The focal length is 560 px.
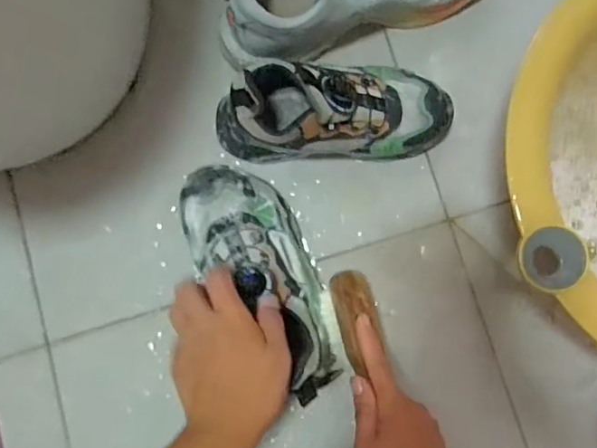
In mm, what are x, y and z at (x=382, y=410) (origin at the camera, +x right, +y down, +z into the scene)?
(65, 144, 434)

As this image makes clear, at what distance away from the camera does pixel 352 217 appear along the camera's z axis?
549 millimetres

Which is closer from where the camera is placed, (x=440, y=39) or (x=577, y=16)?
(x=577, y=16)

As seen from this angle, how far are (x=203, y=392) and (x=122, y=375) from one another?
0.643ft

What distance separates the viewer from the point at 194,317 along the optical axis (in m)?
0.43

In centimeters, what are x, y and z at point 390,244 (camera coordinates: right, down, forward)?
(9.0, 2.0, 54.0)

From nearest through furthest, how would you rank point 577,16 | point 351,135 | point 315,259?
point 577,16 → point 351,135 → point 315,259

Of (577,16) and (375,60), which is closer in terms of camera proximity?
(577,16)

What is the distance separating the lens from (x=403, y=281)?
1.744 ft

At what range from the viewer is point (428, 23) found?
1.838 ft

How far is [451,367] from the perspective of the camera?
1.685ft

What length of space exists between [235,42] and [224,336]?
271mm

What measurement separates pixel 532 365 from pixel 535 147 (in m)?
0.22

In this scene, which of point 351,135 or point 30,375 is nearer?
point 351,135

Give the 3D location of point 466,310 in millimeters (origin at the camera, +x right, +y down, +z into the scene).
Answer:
(158, 82, 519)

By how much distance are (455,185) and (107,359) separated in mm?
378

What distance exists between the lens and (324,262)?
542 millimetres

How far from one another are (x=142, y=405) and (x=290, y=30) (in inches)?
14.92

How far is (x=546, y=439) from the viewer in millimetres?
504

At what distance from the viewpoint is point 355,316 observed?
471 mm

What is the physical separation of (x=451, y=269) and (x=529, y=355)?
10.6 centimetres

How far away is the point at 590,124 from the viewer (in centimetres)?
47.6

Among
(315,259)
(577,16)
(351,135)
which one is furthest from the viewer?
(315,259)
